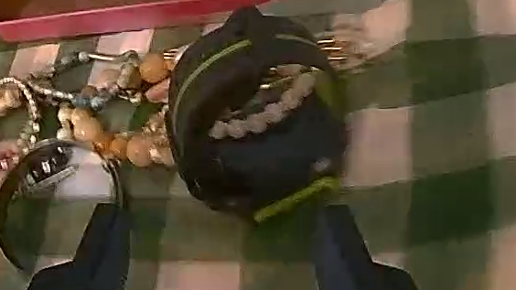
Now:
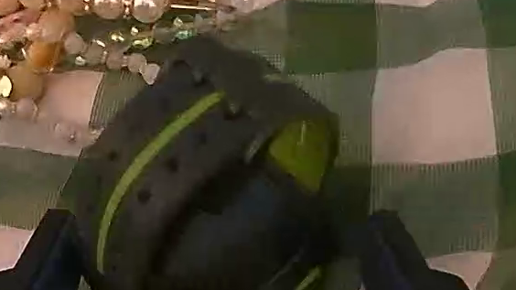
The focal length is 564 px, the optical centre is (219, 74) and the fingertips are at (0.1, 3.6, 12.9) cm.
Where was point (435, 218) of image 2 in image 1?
out of view
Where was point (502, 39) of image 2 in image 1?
out of view
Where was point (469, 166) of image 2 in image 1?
out of view
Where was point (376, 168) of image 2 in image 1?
[493, 164]
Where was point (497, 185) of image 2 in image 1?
out of view
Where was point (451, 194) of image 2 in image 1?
out of view
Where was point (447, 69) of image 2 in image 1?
out of view
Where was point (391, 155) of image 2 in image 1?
[502, 153]
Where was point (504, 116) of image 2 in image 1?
out of view
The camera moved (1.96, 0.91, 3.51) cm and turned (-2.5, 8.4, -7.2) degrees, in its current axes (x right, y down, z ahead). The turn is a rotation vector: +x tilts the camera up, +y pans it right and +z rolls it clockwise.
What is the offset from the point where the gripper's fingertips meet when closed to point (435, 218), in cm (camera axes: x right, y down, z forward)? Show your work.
In image 1: out of view, so can't triangulate
Depth by eye ≈ 11.9 cm
Right of the camera ≈ 4.9 cm
Down from the camera ≈ 3.3 cm
Offset = (right, down, depth) - fingertips = (4.9, 3.3, 11.9) - (0.1, 3.6, 12.9) = (4.8, -0.3, -1.0) cm
Between the fingers? maybe
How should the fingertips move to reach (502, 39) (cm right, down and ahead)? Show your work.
In image 1: out of view, so can't triangulate
Depth by eye ≈ 14.1 cm
Right of the camera ≈ 7.8 cm
Down from the camera ≈ -0.9 cm
Offset = (right, down, depth) - fingertips = (7.8, -0.9, 14.1) - (0.1, 3.6, 12.9) = (7.7, -4.5, 1.2) cm
Between the fingers? no
